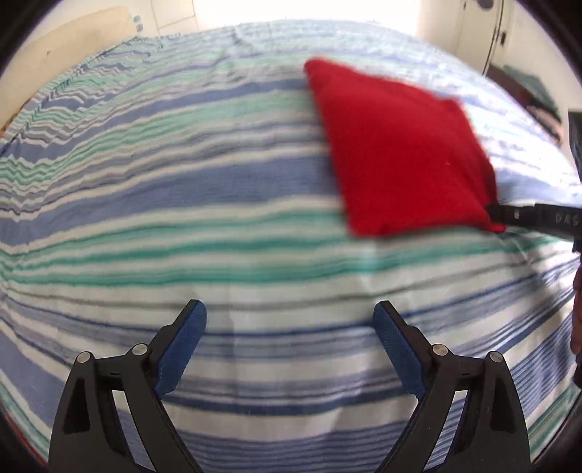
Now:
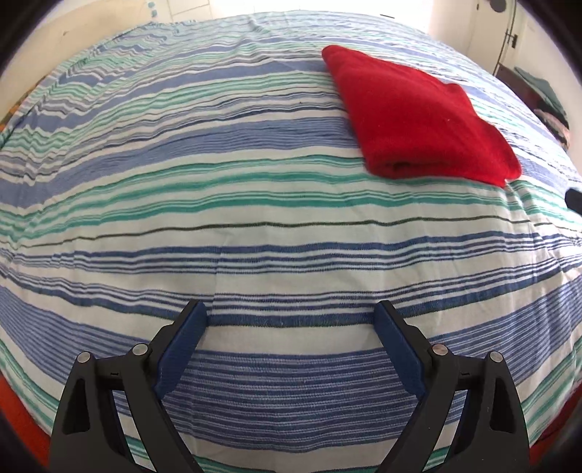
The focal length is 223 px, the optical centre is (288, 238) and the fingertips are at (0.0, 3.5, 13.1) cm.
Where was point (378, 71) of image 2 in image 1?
[365, 92]
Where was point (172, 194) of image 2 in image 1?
[139, 261]
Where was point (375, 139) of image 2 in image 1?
[359, 194]
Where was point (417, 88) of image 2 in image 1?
[408, 113]
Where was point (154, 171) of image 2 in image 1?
[121, 231]
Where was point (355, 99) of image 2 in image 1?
[339, 136]
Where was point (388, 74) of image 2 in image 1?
[376, 96]
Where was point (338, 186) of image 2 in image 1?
[313, 255]
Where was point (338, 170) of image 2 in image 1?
[314, 231]
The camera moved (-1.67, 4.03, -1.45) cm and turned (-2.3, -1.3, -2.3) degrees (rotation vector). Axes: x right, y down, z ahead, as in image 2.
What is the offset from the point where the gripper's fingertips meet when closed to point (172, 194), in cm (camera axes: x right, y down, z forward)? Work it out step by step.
In image 1: (139, 261)
Lens distortion: too large to triangulate
Depth ≈ 15.2 cm
Right of the camera ≈ -8.9 cm
Down from the camera ≈ -3.4 cm
Offset = (right, down, depth) - fingertips = (-8.9, -3.4, 15.2) - (0.0, 3.5, 13.1) = (-8.9, -6.9, 2.1) cm
Is that point where the fingertips would close? no
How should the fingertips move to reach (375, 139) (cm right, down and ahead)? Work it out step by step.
In image 1: (359, 194)
Lens distortion: too large to triangulate
Depth ≈ 15.9 cm
Right of the camera ≈ 7.1 cm
Down from the camera ≈ -8.0 cm
Offset = (right, down, depth) - fingertips = (7.1, -8.0, 15.9) - (0.0, 3.5, 13.1) = (7.1, -11.5, 2.8) cm
Is that point where the fingertips would close? no
